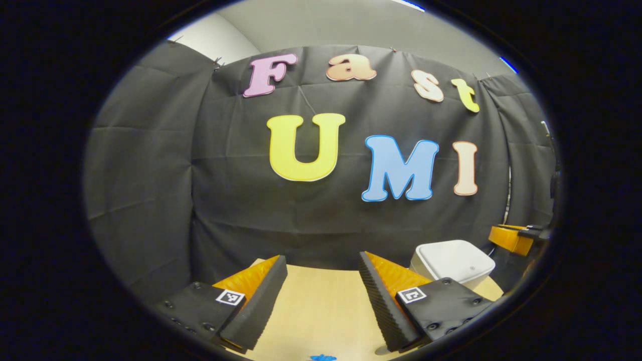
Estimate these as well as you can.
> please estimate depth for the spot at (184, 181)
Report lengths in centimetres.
It's roughly 70.8 cm from the lens.
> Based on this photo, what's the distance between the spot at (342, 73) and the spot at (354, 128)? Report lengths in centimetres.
Around 39.9 cm.
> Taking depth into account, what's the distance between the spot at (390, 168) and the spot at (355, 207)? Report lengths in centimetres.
Roughly 26.8 cm in a straight line.
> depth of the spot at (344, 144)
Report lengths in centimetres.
The depth is 71.6 cm.
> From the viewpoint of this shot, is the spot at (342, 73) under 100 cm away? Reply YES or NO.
YES
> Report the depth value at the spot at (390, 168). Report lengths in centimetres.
Close to 69.3 cm.
